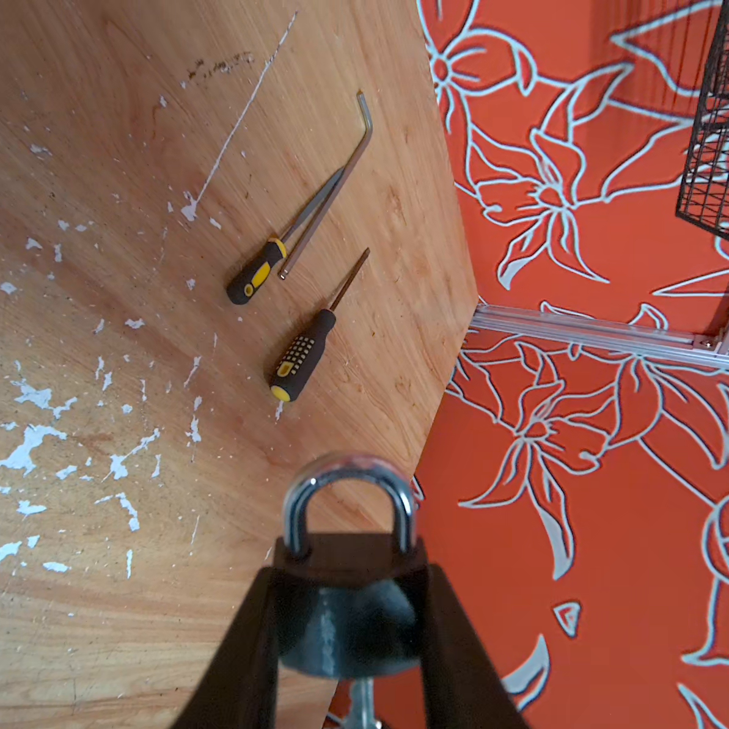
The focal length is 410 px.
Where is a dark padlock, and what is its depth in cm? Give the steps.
Position in the image: (350, 589)
Opposite edges: (350, 454), (350, 677)
Apparent span = 677 - 454 = 223 px
Physical span ≈ 4.6 cm
Distance = focal length · physical span / apparent span = 410 · 4.6 / 223 = 8.5 cm
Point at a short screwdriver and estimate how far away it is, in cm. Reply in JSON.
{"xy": [297, 365], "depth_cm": 34.8}
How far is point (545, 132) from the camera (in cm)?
52.6
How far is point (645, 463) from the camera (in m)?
0.634
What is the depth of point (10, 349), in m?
0.203
